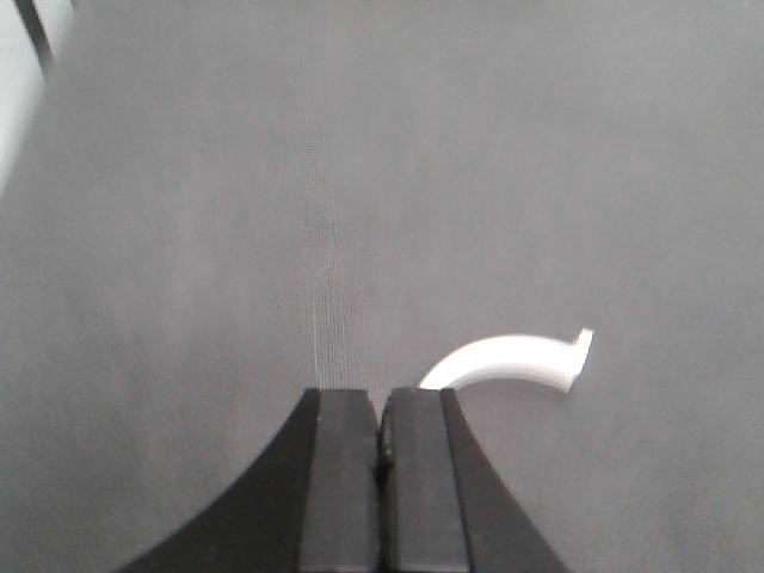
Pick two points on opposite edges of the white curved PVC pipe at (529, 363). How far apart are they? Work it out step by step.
Physical size ≈ 10.5 cm
Opposite edges: (429, 373), (585, 359)
Apparent size = sqrt((585 - 429)^2 + (373 - 359)^2) = 157 px
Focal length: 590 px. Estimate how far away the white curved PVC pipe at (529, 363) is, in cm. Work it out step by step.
Distance from the camera = focal length * physical size / apparent size = 590 * 10.5 / 157 = 39.5 cm
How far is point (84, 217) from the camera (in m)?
0.430
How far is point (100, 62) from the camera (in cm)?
52.8
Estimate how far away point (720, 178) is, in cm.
50.6
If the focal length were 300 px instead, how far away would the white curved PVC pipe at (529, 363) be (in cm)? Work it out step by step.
Distance from the camera = focal length * physical size / apparent size = 300 * 10.5 / 157 = 20.1 cm
